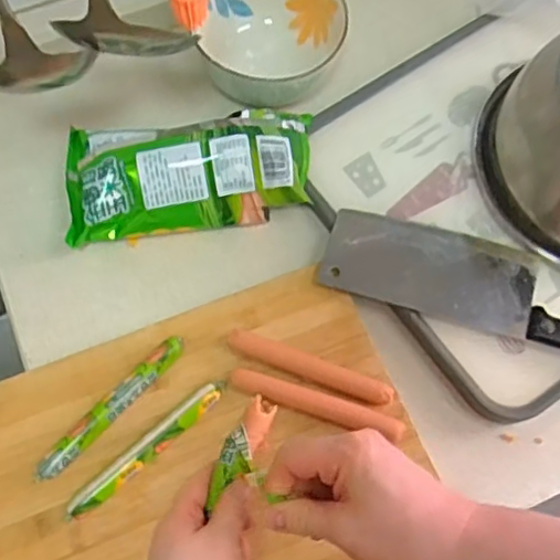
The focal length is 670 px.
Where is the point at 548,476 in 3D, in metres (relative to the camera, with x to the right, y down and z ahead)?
(0.229, 0.168, 0.576)

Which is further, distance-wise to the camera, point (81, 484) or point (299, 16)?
point (299, 16)

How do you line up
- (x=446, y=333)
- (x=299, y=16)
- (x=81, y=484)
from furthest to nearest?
(x=299, y=16), (x=446, y=333), (x=81, y=484)

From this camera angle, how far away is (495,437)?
58.3 cm

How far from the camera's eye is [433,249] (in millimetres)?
609

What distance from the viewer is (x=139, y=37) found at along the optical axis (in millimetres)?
503

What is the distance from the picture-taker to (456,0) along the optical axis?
2.433 ft

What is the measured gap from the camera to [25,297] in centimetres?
61.6

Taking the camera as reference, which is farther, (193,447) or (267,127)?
(267,127)

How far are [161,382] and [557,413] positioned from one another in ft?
1.129

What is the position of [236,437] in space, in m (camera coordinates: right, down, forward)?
(-0.029, 0.108, 0.455)

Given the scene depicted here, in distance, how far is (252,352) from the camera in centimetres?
57.8

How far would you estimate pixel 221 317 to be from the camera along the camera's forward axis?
0.601 meters

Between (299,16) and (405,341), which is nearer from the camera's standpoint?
(405,341)

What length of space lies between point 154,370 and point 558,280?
1.206 ft

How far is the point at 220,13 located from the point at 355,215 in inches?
9.99

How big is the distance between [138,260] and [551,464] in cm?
41.1

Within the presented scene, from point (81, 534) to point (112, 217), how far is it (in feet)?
0.908

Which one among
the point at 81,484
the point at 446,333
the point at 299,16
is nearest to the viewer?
the point at 81,484

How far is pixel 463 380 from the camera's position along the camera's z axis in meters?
0.582

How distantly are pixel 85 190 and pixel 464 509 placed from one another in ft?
1.398

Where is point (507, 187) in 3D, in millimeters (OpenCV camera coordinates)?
(209, -85, 627)

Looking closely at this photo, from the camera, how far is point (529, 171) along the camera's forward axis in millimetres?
602
